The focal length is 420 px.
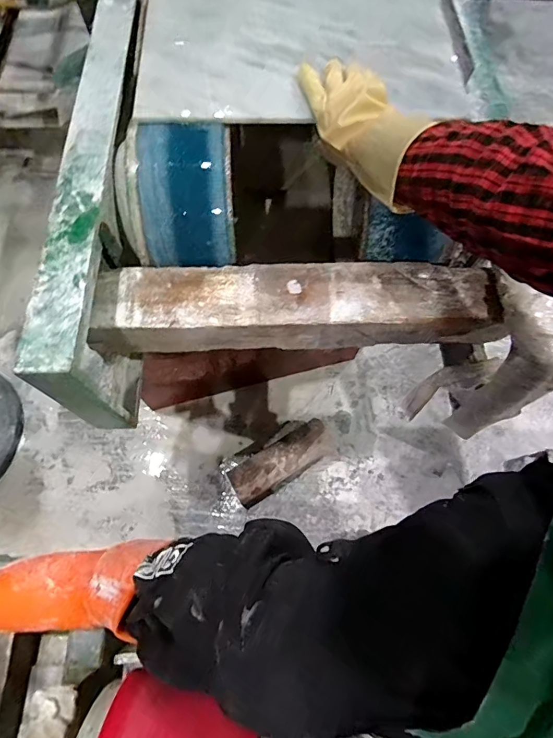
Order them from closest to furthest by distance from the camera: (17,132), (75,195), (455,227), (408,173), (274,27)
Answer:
(455,227)
(408,173)
(75,195)
(274,27)
(17,132)

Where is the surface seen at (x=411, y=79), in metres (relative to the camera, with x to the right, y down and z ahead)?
(0.188, -0.402, 0.578)

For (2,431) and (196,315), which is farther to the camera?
(2,431)

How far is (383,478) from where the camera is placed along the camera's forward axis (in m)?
1.088

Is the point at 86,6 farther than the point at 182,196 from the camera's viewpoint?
Yes

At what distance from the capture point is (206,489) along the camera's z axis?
105.4cm

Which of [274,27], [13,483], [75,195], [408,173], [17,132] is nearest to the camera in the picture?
[408,173]

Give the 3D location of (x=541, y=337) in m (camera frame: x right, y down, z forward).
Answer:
(0.290, -0.035, 0.455)

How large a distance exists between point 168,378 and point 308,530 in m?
0.502

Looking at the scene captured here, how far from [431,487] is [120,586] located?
849 mm

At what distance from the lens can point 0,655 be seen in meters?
0.564

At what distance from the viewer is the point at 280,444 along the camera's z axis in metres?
1.034

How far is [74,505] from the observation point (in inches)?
41.12

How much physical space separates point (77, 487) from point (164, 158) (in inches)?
33.75

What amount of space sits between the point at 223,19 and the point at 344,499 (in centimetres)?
100.4

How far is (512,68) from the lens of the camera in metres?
1.786

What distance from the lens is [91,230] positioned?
0.518 m

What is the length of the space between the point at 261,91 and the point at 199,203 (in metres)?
0.179

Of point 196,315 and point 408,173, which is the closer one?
point 408,173

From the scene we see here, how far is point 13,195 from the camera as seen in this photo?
139.9 cm

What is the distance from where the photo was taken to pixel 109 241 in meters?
0.587

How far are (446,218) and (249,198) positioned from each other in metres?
1.115

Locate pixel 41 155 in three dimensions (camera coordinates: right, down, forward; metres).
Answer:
(-0.783, -0.712, 1.385)
